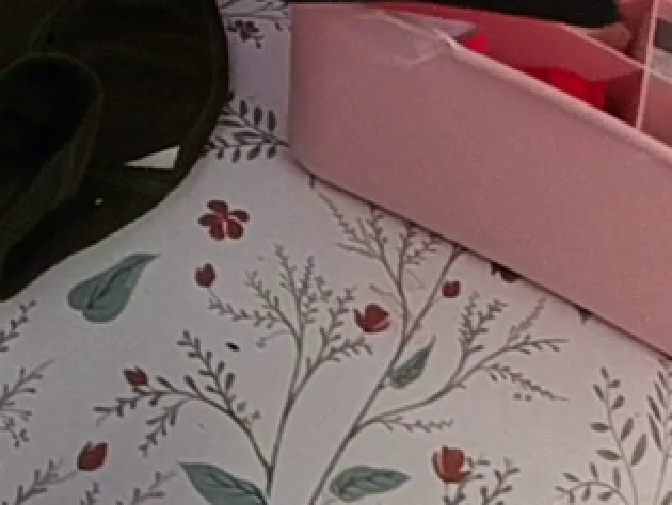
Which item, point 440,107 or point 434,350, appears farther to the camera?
point 434,350

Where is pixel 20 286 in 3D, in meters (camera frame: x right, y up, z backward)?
(-0.100, -0.010, -0.215)

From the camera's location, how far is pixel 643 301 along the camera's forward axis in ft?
0.744

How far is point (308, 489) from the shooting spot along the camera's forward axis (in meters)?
0.197

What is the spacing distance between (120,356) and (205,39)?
14.9cm

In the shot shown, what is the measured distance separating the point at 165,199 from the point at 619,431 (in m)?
0.173

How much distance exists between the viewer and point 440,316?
238mm

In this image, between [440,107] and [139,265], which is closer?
[440,107]

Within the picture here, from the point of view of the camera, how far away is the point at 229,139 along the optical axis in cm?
26.8

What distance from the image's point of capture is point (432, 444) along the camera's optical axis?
0.693 feet

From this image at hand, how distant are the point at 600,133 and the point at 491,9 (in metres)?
0.055

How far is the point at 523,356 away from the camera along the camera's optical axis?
23.5 centimetres

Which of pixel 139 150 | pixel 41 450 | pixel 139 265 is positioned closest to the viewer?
pixel 41 450

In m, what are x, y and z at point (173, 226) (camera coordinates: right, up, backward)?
(-0.054, 0.009, -0.241)

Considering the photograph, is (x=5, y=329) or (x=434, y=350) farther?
(x=434, y=350)

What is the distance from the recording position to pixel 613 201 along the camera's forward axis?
202mm

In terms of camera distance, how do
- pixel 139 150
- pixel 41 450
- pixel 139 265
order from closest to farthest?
pixel 41 450, pixel 139 265, pixel 139 150

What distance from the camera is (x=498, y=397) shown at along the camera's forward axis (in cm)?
22.5

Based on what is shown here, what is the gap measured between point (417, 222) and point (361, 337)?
0.053m

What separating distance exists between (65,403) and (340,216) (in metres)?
0.114

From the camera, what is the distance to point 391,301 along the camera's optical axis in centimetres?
23.8

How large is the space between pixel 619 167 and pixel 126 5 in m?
0.214

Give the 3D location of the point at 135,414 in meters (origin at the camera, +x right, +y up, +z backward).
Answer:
(-0.057, -0.047, -0.200)
